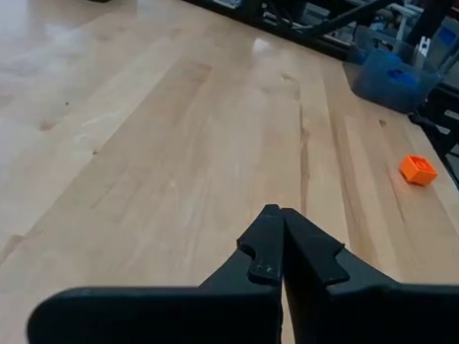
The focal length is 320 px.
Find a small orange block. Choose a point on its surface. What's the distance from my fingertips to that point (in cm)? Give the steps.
Where the fingertips would meet: at (277, 225), depth ~ 11.0 cm
Small orange block: at (419, 172), depth ~ 40.0 cm
Forward = object depth - fingertip depth = 40.0 - 11.0 = 29.0 cm
Right of the fingertips ~ 20.6 cm
Down from the fingertips ~ -1.5 cm
Total distance = sqrt(forward**2 + right**2 + down**2) = sqrt(29.0**2 + 20.6**2 + (-1.5)**2) = 35.6 cm
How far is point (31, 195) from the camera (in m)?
0.223
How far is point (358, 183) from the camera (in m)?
0.369
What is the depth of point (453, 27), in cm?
339.0
